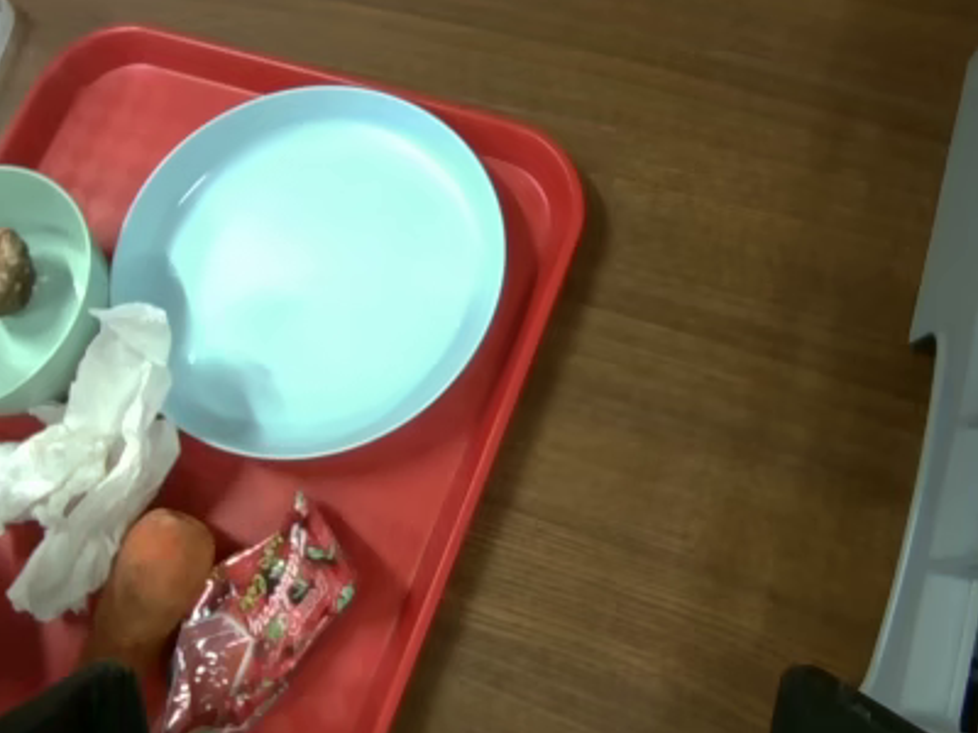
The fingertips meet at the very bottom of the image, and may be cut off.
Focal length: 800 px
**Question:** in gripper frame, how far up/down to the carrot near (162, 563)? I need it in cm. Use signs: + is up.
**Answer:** -11

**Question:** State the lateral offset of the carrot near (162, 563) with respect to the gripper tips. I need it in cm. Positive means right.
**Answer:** -12

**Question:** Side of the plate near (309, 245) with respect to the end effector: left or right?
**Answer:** left

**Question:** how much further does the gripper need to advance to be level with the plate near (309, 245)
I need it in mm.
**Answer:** 309

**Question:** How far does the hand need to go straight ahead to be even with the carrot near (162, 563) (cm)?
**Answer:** 19

